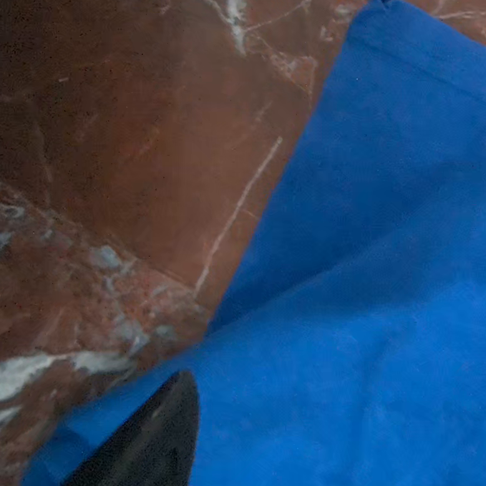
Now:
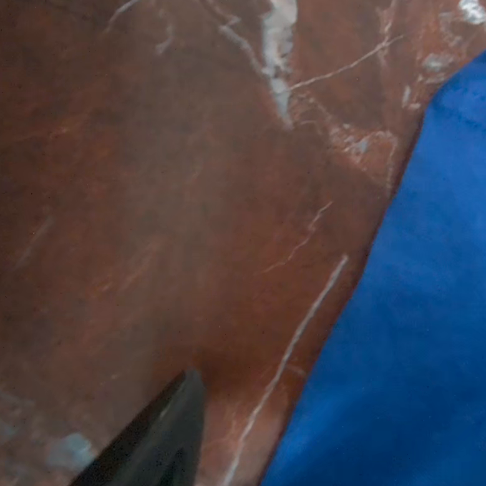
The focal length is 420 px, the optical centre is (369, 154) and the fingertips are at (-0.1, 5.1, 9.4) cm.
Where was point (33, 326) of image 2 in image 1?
[84, 178]
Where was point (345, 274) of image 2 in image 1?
[281, 150]
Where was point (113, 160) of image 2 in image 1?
[133, 79]
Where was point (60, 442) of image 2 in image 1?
[97, 250]
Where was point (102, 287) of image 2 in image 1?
[125, 155]
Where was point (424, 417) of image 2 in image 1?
[339, 245]
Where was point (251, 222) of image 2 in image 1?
[218, 116]
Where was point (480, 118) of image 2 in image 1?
[378, 43]
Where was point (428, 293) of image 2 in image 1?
[344, 161]
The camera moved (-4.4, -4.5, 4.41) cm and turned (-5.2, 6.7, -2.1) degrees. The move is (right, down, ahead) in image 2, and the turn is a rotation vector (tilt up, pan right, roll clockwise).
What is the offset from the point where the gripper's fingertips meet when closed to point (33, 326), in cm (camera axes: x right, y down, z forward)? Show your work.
Same point in image 1: (84, 178)
Lens distortion: small
With the camera's turn undone = (84, 178) rotated by (5.2, -6.7, 2.1) degrees = (6, 128)
Disparity in y = 128 - 326 = -198 px
Pixels from centre = 128 - 154 = -26 px
Depth = (focal length * move down - pixels from centre * move ahead) / disparity = (420 * (-4.5) - (-26) * 4.41) / (-198) = (-1890 - (-114.66)) / (-198) = -1775.34 / (-198) = 9.0 cm
Right of the camera ≈ -7.2 cm
Down from the camera ≈ 3.4 cm
Offset = (right, down, depth) - fingertips = (-7.2, 3.4, 9.0) - (-0.1, 5.1, 9.4) = (-7.1, -1.7, -0.4) cm
Would the fingertips close on that exact spot? no
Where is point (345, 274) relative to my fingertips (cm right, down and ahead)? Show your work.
Same point in image 1: (281, 150)
Lens distortion: small
With the camera's turn undone = (281, 150) rotated by (5.2, -6.7, 2.1) degrees = (228, 107)
Disparity in y = 107 - 274 = -167 px
Pixels from centre = 107 - 154 = -47 px
Depth = (focal length * move down - pixels from centre * move ahead) / disparity = (420 * (-4.5) - (-47) * 4.41) / (-167) = (-1890 - (-207.27)) / (-167) = -1682.73 / (-167) = 10.1 cm
Right of the camera ≈ -0.6 cm
Down from the camera ≈ 2.7 cm
Offset = (right, down, depth) - fingertips = (-0.6, 2.7, 10.1) - (-0.1, 5.1, 9.4) = (-0.5, -2.4, 0.7) cm
Would the fingertips close on that exact spot? no
